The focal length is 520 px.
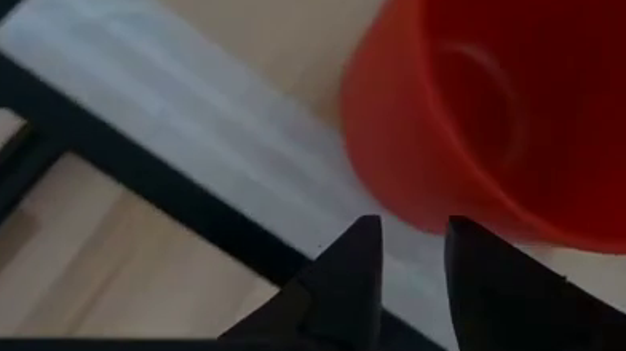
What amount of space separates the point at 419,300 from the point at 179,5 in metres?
0.125

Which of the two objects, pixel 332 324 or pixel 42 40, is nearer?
pixel 332 324

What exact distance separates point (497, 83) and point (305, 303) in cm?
14.0

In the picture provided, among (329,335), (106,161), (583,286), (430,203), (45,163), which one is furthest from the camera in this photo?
(583,286)

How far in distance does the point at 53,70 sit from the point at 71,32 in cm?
1.3

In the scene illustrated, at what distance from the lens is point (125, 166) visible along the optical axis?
0.545 ft

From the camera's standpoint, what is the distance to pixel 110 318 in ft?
0.988

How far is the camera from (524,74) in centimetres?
17.5

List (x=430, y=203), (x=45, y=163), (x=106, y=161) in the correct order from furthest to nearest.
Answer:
(x=45, y=163), (x=106, y=161), (x=430, y=203)

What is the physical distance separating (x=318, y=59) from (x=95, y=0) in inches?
2.83

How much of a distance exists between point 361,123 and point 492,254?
0.075m

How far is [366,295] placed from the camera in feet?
0.240

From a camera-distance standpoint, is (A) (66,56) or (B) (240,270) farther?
(B) (240,270)

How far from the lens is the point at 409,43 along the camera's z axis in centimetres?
9.9

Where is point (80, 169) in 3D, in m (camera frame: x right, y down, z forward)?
(-0.129, -0.003, 0.308)

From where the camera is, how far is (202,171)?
0.169 metres

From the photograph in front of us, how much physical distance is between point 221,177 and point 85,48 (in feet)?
0.188

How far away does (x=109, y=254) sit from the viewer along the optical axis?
30.5cm

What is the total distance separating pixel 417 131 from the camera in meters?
0.109

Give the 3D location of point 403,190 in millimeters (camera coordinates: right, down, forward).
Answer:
(26, 4, 144)

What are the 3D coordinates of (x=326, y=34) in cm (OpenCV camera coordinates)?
(0.5, -4.9, 17.7)

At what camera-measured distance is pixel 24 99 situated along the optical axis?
164 millimetres

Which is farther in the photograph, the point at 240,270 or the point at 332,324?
the point at 240,270
